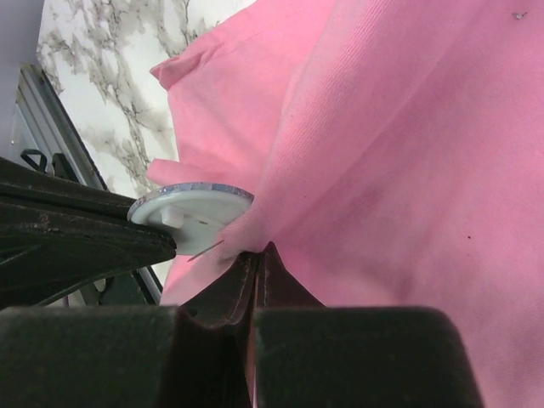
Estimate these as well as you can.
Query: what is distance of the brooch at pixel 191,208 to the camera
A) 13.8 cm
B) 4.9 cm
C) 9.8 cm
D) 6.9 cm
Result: C
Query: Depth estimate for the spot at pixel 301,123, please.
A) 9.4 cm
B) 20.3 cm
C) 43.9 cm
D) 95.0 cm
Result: A
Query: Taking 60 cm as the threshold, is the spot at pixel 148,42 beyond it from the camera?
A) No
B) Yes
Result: A
